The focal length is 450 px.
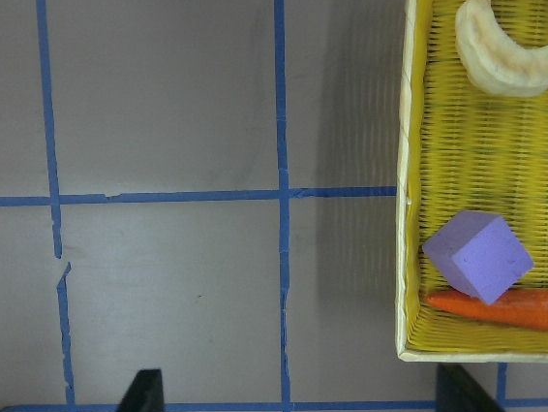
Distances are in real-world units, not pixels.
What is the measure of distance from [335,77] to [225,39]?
0.389 feet

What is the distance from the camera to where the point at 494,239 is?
40.4cm

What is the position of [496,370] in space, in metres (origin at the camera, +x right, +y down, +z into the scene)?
(0.244, 0.181, 0.494)

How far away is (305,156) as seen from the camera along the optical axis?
0.471 m

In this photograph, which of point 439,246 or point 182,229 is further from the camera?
point 182,229

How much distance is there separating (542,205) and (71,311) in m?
0.514

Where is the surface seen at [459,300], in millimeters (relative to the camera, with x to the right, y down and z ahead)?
(186, 94, 453)

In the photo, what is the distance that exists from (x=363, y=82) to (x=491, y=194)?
174 millimetres

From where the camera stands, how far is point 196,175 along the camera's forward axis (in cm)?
47.3

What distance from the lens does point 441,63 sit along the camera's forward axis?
455 millimetres

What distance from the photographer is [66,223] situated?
18.83 inches

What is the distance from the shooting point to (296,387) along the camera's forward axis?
49.6 centimetres

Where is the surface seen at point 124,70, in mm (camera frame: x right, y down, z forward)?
(-154, -140, 462)

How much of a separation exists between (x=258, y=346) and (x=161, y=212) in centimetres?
18.0

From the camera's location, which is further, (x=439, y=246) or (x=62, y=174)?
(x=62, y=174)

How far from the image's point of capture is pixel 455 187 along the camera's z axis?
46.6 centimetres

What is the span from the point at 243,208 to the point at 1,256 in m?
0.271

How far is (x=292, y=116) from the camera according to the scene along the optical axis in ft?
1.531

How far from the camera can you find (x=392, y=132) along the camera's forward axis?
46.8cm

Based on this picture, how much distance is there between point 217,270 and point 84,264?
0.475 ft

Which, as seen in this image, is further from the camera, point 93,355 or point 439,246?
point 93,355
